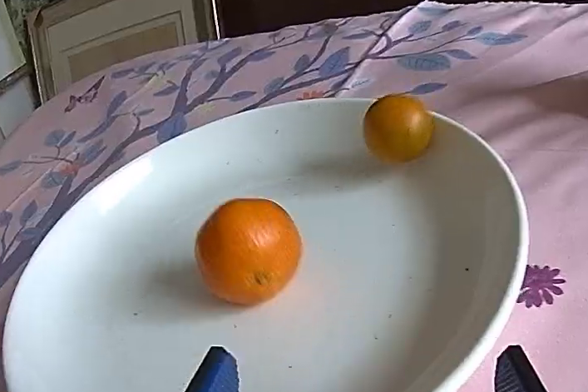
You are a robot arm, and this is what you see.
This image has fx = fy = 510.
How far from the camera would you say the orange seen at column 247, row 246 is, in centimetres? I'd say 21.5 centimetres.
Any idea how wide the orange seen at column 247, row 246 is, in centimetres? Maybe 4.9 centimetres.
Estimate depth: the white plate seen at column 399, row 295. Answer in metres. I'd say 0.221 metres.
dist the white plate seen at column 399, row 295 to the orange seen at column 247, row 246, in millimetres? I get 69 millimetres.
